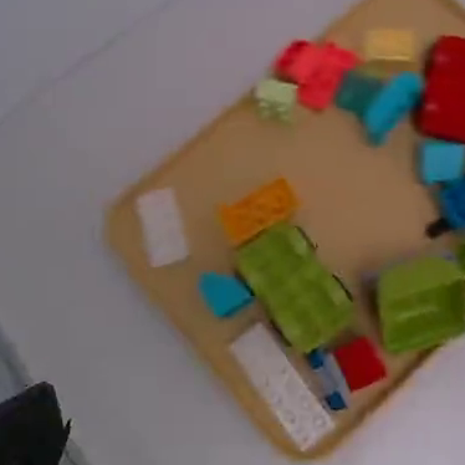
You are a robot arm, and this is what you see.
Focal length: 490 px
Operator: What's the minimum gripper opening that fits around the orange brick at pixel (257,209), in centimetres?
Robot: It measures about 3.2 centimetres.
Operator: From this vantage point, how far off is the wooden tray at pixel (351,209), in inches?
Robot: Around 16.2 inches.
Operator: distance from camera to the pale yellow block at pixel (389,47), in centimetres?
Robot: Looks like 43.0 centimetres.
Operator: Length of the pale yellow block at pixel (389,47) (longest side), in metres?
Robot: Best guess, 0.048 metres.
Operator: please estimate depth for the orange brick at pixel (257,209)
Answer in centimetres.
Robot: 39.1 centimetres.
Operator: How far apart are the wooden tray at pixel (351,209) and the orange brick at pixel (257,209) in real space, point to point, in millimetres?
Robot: Close to 80 millimetres.
